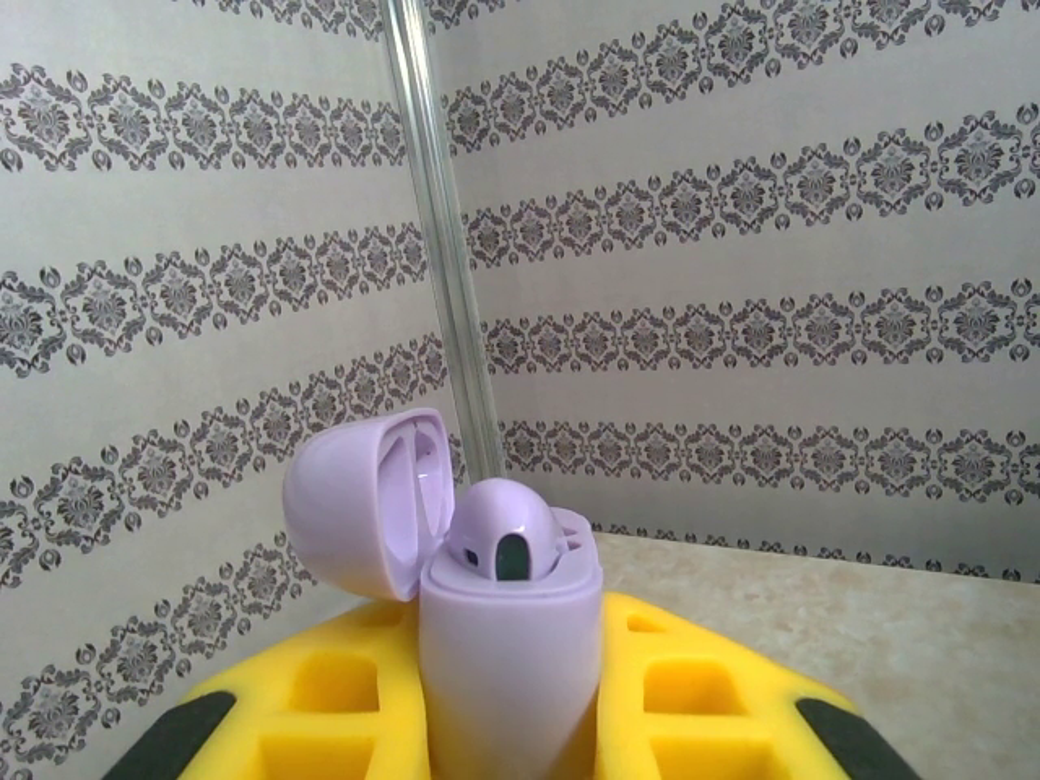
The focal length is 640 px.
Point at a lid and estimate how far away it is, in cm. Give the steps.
Position in the image: (369, 488)
Opposite edges: (357, 422), (386, 599)
Size in pixels = √((386 - 357)² + (599 - 422)²) = 179 px
Physical size ≈ 2.2 cm
Depth = focal length · physical size / size in pixels = 640 · 2.2 / 179 = 7.9 cm
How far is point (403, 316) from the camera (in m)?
0.751
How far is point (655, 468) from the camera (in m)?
0.741
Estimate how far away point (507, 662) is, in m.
0.068
